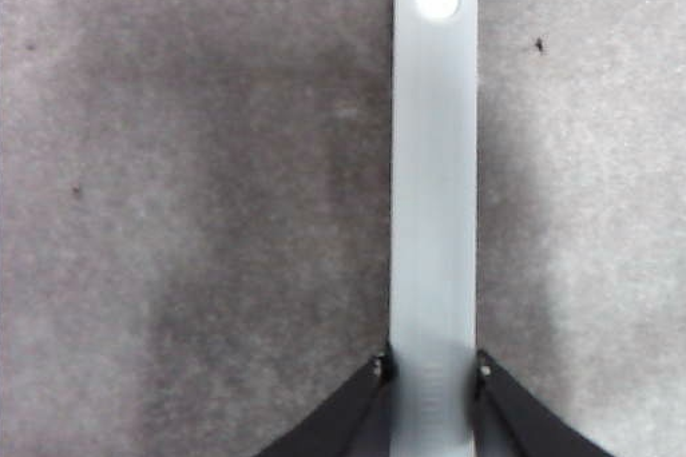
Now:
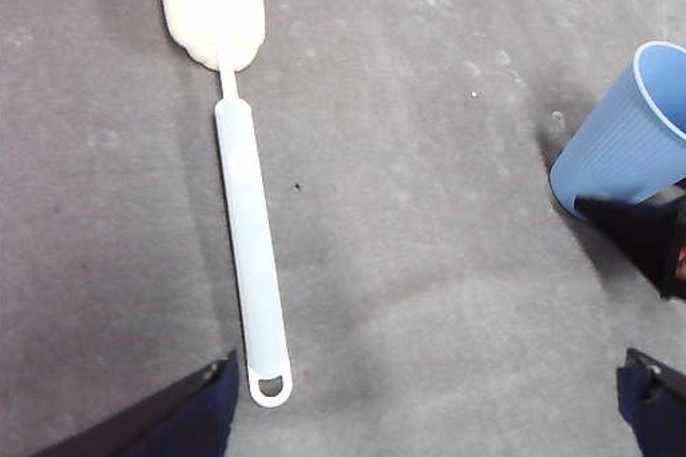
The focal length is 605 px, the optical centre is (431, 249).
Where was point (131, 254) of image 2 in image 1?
[176, 172]
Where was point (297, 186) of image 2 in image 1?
[539, 45]
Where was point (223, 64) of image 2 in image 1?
out of view
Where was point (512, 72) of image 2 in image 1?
out of view
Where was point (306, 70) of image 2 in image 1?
out of view
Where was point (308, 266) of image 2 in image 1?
[536, 236]
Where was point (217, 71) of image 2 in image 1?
out of view
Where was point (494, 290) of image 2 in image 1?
out of view
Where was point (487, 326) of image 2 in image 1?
out of view
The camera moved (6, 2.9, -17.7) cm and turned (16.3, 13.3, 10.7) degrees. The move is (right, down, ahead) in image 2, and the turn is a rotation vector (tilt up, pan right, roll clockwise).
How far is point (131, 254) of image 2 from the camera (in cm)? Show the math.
In image 1: (176, 172)
Lens distortion: small
With the camera's turn undone = (176, 172) rotated by (-16.3, -13.3, -10.7) degrees = (-12, 418)
Shift in y = 418 - 254 = 164 px
Pixels from centre = 418 - 249 = 169 px
Depth = (focal length * move down - pixels from centre * move ahead) / shift = (605 * 2.9 - 169 * (-17.7)) / 164 = (1754.5 - (-2991.3)) / 164 = 4745.8 / 164 = 28.9 cm
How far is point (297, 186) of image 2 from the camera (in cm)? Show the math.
In image 1: (539, 45)
Lens distortion: small
With the camera's turn undone = (539, 45) rotated by (-16.3, -13.3, -10.7) degrees = (374, 222)
Shift in x = 374 - 297 = 77 px
Pixels from centre = 374 - 431 = -57 px
Depth = (focal length * move right - pixels from centre * move ahead) / shift = (605 * 6 - (-57) * (-17.7)) / 77 = (3630 - 1008.9) / 77 = 2621.1 / 77 = 34.0 cm
